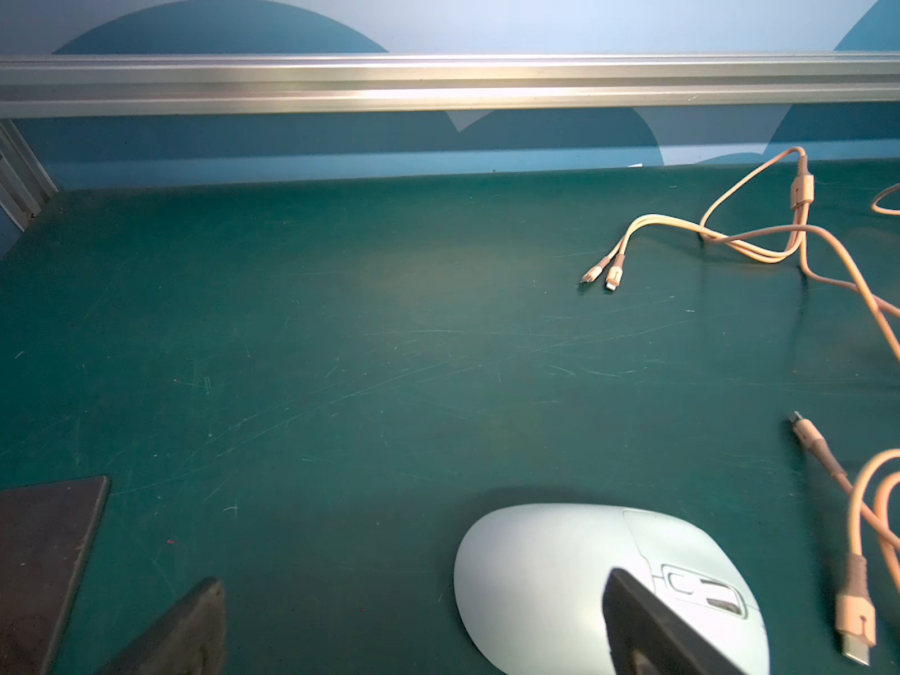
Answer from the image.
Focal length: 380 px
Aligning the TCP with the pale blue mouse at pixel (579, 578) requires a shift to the right.
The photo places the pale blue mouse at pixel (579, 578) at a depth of 13.2 centimetres.
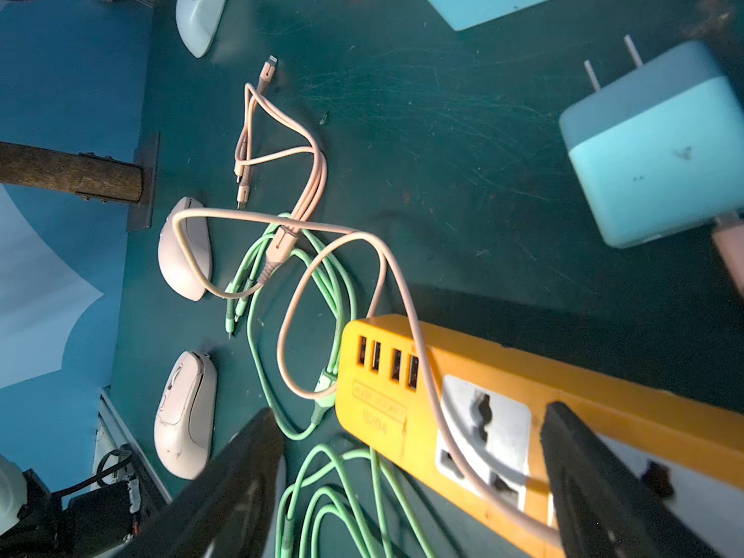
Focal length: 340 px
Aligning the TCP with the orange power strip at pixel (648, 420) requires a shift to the right.
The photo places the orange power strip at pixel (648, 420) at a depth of 9.0 centimetres.
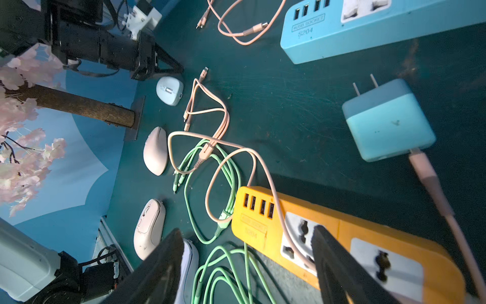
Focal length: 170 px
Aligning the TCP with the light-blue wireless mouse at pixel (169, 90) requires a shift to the left.
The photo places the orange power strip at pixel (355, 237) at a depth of 11.6 centimetres.
